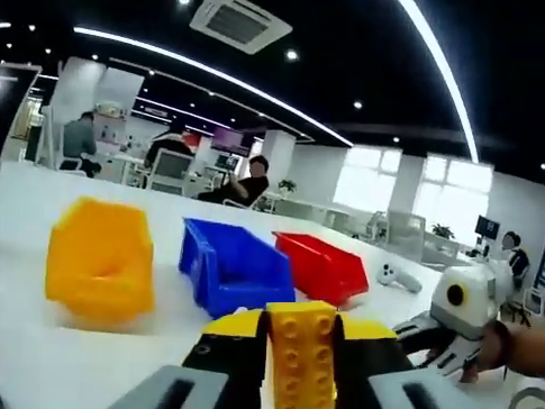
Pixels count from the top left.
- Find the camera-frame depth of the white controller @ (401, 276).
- 52.3 cm.
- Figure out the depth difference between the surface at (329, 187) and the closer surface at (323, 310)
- 549.6 cm.
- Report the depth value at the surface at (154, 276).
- 29.6 cm.
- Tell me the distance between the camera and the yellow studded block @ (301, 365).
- 9.8 cm.
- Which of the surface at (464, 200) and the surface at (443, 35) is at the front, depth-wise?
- The surface at (443, 35).
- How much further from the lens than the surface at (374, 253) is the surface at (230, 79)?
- 278.3 cm.
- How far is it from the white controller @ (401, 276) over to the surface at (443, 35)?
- 240.4 cm.
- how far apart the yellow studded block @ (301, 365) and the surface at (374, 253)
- 94.2 cm.
